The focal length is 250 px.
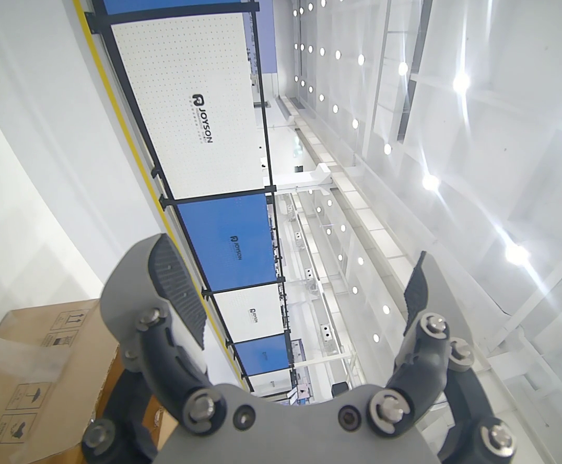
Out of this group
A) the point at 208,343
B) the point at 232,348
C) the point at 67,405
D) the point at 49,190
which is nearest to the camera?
the point at 67,405

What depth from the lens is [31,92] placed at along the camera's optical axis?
122.9 cm

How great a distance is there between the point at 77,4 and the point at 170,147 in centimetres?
112.5

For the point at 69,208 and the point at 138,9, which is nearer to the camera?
the point at 69,208

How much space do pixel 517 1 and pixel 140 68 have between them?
3.688 m

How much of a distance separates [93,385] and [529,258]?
12.239 ft

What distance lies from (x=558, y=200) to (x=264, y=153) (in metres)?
3.049

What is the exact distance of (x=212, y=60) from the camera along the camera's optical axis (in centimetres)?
204.6

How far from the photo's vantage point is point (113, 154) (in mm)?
1930

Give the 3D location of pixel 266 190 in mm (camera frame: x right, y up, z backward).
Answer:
(-161, 464, -2822)

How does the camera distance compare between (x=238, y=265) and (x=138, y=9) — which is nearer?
(x=138, y=9)

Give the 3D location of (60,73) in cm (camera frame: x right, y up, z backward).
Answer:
(-129.2, 92.5, -145.3)

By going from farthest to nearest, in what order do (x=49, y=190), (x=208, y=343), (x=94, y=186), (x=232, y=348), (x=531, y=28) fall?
(x=232, y=348) > (x=208, y=343) > (x=531, y=28) > (x=94, y=186) > (x=49, y=190)

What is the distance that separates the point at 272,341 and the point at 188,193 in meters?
3.098

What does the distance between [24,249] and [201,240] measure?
8.844 ft

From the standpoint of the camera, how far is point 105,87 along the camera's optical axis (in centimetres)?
192.0

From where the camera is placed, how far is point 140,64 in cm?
199.9

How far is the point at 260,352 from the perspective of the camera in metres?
4.631

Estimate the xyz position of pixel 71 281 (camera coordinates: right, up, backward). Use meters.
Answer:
(-0.462, -0.109, -0.549)

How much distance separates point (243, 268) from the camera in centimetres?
346.0

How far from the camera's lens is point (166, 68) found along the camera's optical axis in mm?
2041

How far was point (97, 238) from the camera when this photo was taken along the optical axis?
161.9 centimetres

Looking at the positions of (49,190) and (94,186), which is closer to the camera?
(49,190)
